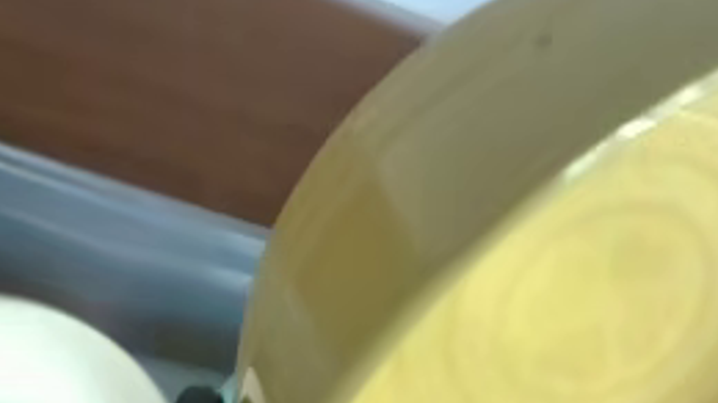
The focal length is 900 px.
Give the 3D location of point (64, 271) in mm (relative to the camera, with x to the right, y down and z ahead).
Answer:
(-148, 35, 441)

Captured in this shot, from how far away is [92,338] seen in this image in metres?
0.374

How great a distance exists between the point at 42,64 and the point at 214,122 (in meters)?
0.103

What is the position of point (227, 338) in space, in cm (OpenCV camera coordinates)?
(-7.1, 7.2, 48.3)

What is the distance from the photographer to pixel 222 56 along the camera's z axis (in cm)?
52.4

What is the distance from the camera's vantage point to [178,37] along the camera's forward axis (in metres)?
0.510

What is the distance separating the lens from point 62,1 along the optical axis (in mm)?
476

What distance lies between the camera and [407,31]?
0.605 metres

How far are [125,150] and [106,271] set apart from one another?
6.8cm

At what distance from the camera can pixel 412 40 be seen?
0.606 metres

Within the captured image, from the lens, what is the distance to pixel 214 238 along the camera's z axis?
14.28 inches

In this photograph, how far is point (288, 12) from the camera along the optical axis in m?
0.556

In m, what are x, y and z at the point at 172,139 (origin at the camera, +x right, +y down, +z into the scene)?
(-0.105, -0.035, 0.494)

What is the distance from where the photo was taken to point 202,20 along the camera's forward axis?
20.51 inches
